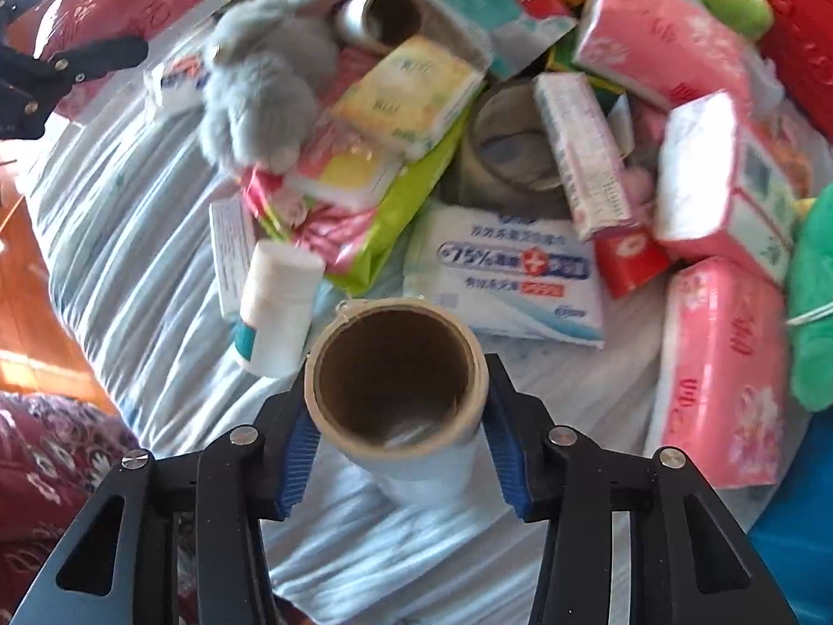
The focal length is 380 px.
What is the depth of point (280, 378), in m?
0.183
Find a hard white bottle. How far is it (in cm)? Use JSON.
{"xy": [275, 316], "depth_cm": 15.9}
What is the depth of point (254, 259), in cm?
15.9
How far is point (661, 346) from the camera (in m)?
0.183
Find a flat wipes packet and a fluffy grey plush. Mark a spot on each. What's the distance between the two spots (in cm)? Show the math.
Flat wipes packet: at (505, 267), depth: about 18.9 cm
Fluffy grey plush: at (263, 87), depth: about 17.7 cm
Gap across the image: about 15.7 cm
Depth gap = 18.9 - 17.7 = 1.2 cm
Total distance = sqrt(gap across the image^2 + depth gap^2) = sqrt(15.7^2 + 1.2^2) = 15.7 cm
